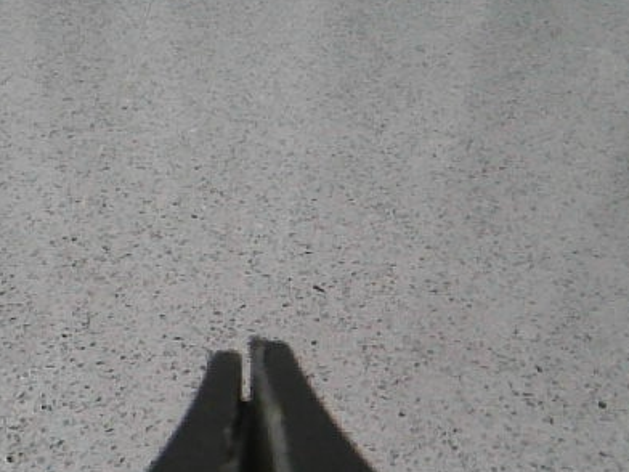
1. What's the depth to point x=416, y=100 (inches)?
Its depth is about 20.3 in.
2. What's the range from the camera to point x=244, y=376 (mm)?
Estimated at 219 mm.
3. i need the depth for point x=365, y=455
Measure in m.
That's 0.310 m.
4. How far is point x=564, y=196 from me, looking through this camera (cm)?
Looks like 45.1 cm.
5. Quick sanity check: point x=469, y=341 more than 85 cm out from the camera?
No.
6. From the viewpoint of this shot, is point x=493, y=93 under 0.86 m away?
Yes.
